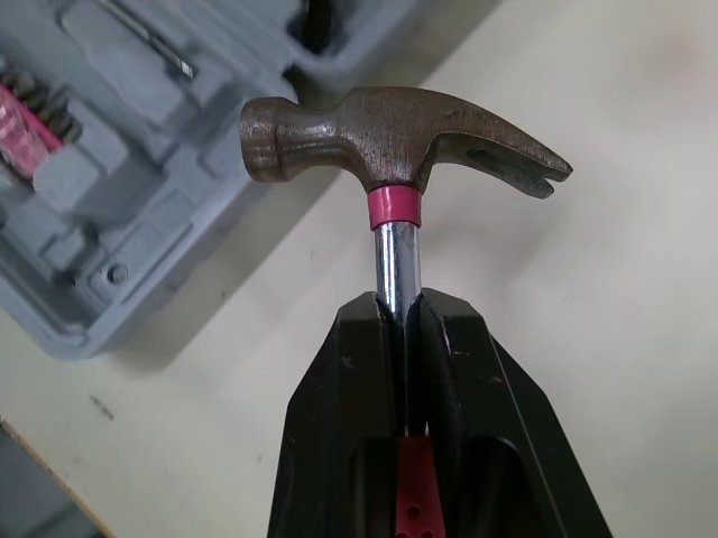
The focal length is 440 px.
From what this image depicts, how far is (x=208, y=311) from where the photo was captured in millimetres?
153

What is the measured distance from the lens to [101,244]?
154 millimetres

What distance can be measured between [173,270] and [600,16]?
0.170 meters

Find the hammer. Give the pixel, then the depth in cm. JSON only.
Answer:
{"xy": [381, 140], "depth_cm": 9.7}

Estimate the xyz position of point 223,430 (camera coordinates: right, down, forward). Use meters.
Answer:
(-0.047, 0.055, 0.150)

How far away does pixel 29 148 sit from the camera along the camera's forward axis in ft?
0.502

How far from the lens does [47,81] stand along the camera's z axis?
0.533 feet

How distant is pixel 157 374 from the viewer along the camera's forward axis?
15.3cm

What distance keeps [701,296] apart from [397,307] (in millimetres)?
108

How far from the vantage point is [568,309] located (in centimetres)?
14.0

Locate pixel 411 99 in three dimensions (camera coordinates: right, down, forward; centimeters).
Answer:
(1.2, -3.9, 9.8)

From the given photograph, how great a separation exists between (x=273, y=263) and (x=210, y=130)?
0.052 metres

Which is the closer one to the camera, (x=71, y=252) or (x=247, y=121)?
(x=247, y=121)

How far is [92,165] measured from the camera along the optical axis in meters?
0.147

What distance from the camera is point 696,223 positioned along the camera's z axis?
5.45 inches

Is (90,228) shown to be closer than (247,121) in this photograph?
No

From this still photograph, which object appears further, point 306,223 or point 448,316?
point 306,223

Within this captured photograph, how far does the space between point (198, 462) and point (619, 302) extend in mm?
150
